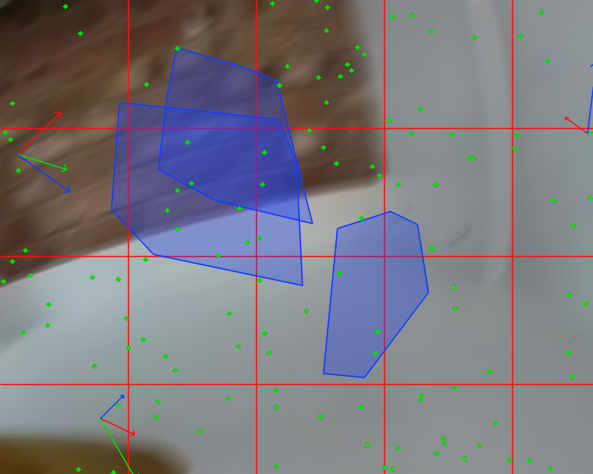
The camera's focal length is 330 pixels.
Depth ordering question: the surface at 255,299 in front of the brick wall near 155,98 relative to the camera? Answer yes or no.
Yes.
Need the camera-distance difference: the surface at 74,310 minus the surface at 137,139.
-0.098 meters.
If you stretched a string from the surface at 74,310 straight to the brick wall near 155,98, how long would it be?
0.376 meters.
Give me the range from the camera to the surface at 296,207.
0.534 meters.
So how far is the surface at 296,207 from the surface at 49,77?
0.460 meters.
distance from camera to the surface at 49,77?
0.462 meters.
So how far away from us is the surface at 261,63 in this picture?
0.574 meters.
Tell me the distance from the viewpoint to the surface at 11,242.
0.474 meters.
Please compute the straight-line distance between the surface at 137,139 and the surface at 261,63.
0.240 meters.
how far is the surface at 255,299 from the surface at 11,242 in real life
0.486 meters.
